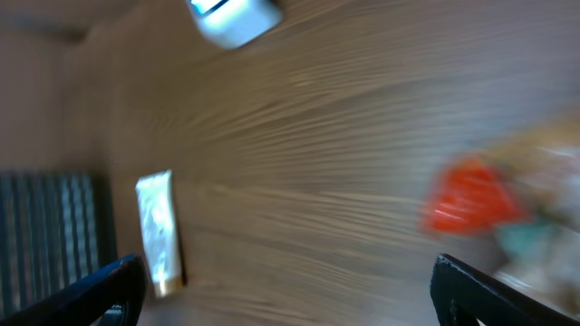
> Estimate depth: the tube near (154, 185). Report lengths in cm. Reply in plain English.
Seen from the camera, the tube near (154, 185) lies at a depth of 56 cm.
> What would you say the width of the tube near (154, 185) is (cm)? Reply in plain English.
The tube near (154, 185) is roughly 6 cm across.
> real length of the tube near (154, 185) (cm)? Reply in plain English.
Based on the photo, the length of the tube near (154, 185) is estimated at 22 cm.
